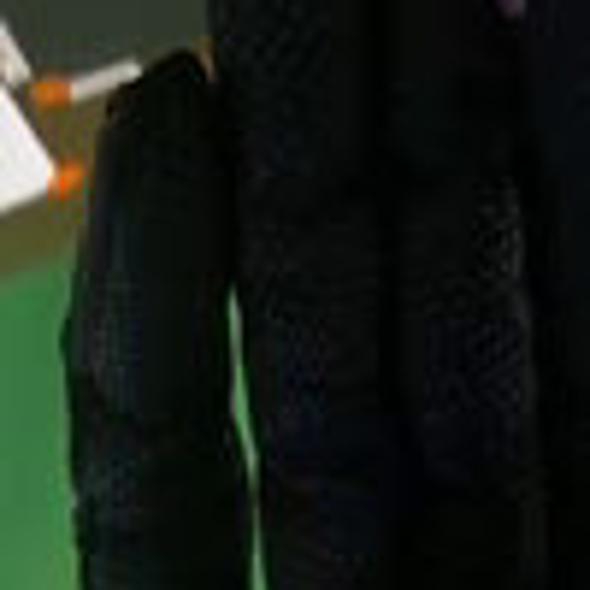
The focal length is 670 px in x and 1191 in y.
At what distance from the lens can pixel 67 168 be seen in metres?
0.310

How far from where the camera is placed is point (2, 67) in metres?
0.241

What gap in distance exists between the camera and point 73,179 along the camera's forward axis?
0.322 m

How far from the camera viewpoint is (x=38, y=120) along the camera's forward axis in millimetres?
274
